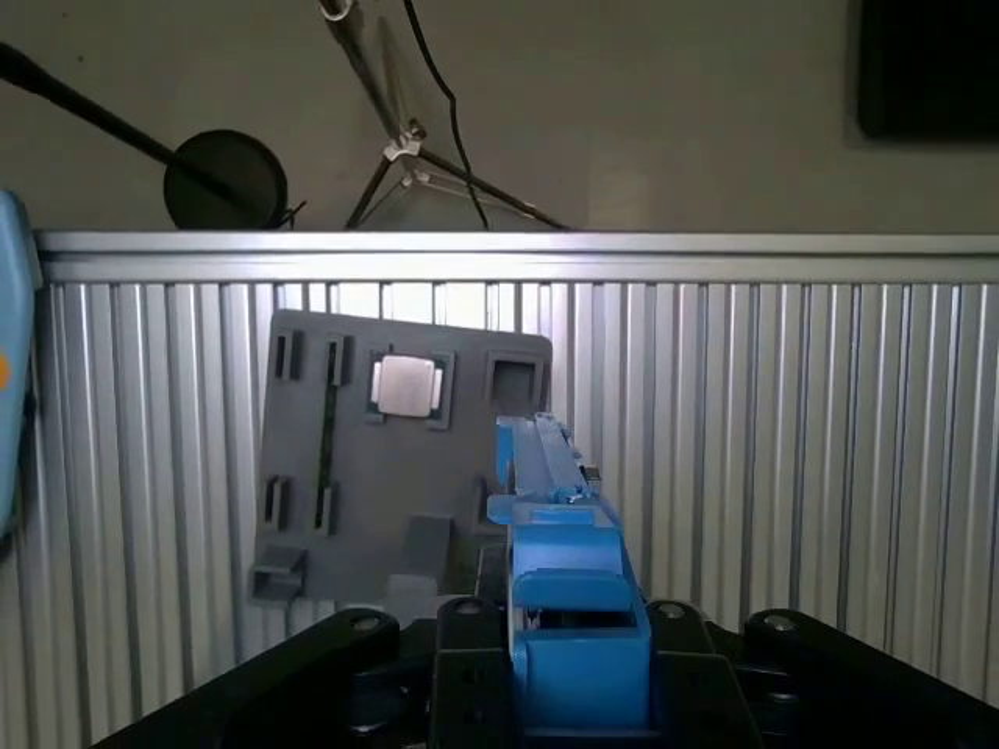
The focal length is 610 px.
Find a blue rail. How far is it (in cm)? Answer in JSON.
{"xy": [581, 632], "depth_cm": 9.4}
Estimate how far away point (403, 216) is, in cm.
121.0
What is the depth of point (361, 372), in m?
0.447
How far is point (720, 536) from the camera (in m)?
0.480
